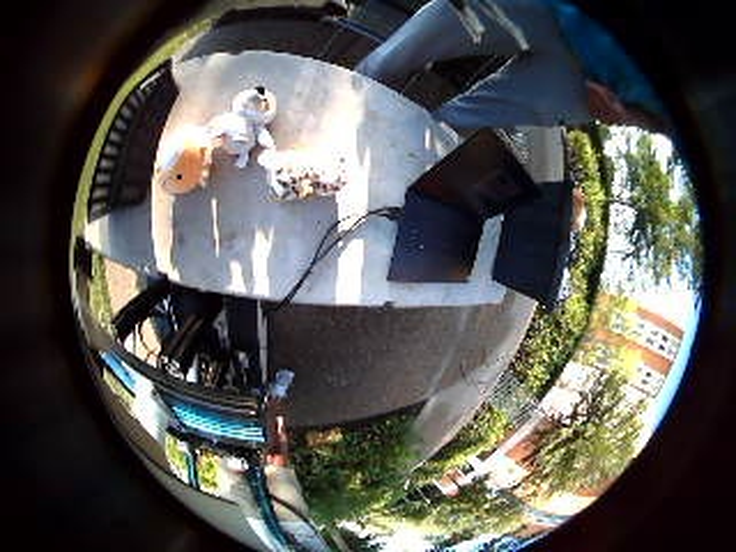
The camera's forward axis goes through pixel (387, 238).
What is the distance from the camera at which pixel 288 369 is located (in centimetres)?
89.5

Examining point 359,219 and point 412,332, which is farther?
point 412,332

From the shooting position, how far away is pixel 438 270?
52.0 centimetres

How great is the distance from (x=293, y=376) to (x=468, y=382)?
8.155ft

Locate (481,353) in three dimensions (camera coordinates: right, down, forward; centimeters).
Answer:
(132.5, 134.7, 194.6)

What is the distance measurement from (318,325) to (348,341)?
9.33 inches

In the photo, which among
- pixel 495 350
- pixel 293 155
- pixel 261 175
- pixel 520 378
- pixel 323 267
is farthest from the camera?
pixel 520 378

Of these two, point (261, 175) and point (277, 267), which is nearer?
point (261, 175)

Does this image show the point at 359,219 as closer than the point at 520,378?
Yes

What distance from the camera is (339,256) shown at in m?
0.394

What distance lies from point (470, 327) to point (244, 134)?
6.830 ft

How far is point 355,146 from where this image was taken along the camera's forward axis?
34.9 cm

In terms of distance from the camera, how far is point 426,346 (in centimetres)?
137.6

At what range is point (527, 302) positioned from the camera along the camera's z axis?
238.7 cm

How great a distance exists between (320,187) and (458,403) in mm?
3578

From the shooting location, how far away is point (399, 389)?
1.371 meters

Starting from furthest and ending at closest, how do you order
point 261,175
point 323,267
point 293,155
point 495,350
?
point 495,350 → point 323,267 → point 261,175 → point 293,155

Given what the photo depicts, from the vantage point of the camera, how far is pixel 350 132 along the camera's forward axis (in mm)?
337

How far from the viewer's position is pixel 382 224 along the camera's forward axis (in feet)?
1.383

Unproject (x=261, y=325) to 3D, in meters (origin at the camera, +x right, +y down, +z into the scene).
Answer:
(-0.469, 0.274, 0.543)

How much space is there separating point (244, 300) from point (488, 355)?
2947 millimetres

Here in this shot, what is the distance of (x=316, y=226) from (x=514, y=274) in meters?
0.711

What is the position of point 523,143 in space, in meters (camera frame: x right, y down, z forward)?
(0.979, -0.772, 0.864)
